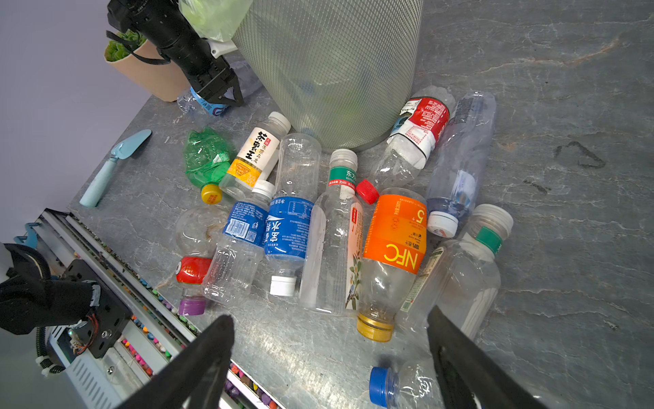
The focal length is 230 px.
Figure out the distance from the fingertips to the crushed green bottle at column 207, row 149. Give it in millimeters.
422

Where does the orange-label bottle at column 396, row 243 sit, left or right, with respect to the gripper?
right

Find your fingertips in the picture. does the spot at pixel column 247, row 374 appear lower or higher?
lower

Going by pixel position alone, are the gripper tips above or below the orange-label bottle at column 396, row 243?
below

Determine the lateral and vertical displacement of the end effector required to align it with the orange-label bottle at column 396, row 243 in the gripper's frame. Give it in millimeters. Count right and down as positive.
[75, 70]

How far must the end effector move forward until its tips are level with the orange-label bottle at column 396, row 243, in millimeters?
143

